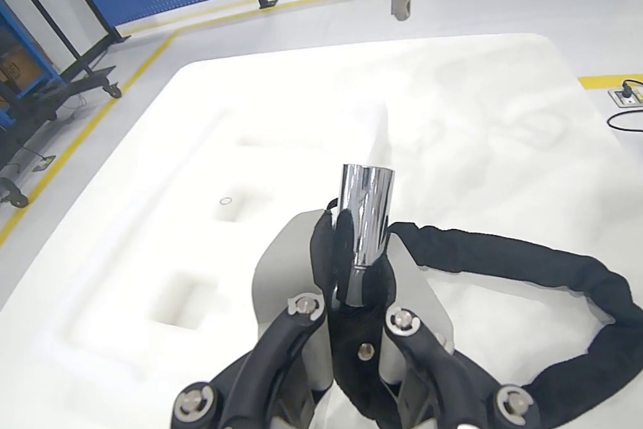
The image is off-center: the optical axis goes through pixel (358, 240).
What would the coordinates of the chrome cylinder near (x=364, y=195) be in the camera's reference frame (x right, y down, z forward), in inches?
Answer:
(0.1, -0.7, 4.3)
